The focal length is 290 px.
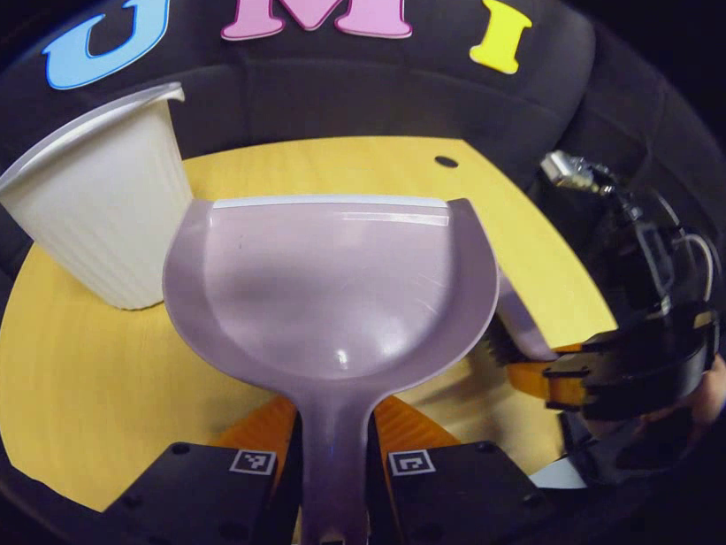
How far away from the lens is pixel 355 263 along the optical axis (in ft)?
0.560

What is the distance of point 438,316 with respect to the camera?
0.542 feet

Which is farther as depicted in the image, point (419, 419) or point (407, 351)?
point (407, 351)

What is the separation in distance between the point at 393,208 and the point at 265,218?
0.271ft

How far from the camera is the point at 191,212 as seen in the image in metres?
0.157

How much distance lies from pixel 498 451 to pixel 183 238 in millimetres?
196

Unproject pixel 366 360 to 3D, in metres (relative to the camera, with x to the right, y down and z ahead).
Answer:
(0.003, 0.054, 0.148)

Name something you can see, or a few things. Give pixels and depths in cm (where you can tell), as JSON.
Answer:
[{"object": "broom", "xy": [519, 318]}, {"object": "dustpan", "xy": [329, 294], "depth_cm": 16.3}, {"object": "tabletop", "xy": [77, 390]}, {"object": "garbage bin", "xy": [100, 203]}]

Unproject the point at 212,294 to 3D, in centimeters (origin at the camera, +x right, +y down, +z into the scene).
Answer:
(-8.9, 1.4, 15.1)

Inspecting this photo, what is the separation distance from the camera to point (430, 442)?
0.083 m

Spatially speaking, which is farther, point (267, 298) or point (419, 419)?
point (267, 298)

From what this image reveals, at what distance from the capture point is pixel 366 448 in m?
0.092

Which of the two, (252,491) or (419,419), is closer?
(252,491)

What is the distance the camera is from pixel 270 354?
142 millimetres

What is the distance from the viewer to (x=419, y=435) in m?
0.089

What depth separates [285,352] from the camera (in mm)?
144

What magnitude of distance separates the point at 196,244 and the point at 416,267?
0.460 feet
